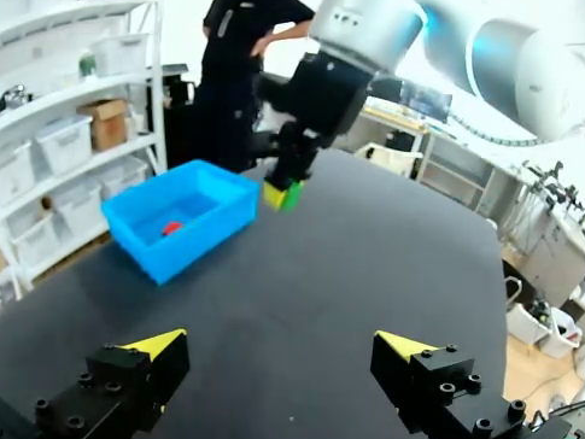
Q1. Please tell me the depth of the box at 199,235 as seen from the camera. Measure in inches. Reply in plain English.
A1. The box at 199,235 is at a depth of 13.8 inches.

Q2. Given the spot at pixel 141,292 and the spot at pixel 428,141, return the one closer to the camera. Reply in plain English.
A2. In the depth comparison of the spot at pixel 141,292 and the spot at pixel 428,141, the closer one is the spot at pixel 141,292.

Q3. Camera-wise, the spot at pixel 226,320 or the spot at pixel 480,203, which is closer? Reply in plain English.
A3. In the comparison between the spot at pixel 226,320 and the spot at pixel 480,203, the closer to the camera is the spot at pixel 226,320.

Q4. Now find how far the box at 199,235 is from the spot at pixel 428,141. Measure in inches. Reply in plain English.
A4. Going straight from the spot at pixel 428,141 to the box at 199,235 covers 99.5 inches.

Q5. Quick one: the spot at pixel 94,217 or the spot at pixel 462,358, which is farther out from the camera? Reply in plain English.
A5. Between the spot at pixel 462,358 and the spot at pixel 94,217, the object deeper in the scene is the spot at pixel 94,217.

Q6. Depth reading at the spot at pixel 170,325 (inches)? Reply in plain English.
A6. Relative to the camera, the spot at pixel 170,325 sits at a depth of 10.5 inches.

